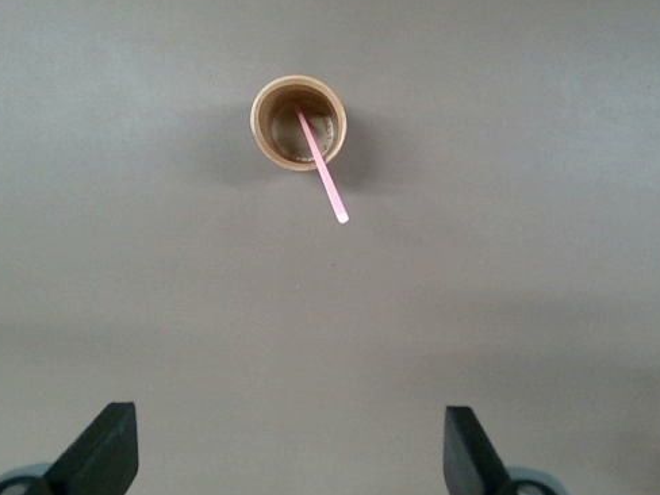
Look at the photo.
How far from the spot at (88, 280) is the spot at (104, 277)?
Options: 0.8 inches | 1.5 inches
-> 0.8 inches
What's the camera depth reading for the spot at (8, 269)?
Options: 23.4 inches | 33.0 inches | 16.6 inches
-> 23.4 inches
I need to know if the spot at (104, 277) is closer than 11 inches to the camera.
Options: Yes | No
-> No
